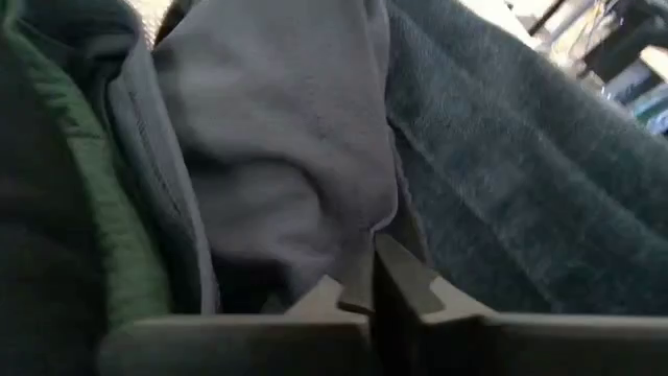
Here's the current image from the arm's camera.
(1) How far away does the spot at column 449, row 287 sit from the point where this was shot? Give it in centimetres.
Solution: Depth: 6.9 centimetres.
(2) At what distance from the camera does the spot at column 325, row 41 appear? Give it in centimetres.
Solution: Roughly 14.4 centimetres from the viewpoint.
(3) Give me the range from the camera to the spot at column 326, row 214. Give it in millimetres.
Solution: Approximately 140 millimetres.
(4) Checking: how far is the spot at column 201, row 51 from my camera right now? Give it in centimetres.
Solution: That's 14.3 centimetres.
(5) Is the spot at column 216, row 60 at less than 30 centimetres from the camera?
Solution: yep
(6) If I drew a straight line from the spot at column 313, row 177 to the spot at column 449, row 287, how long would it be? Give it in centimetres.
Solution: The distance is about 8.0 centimetres.
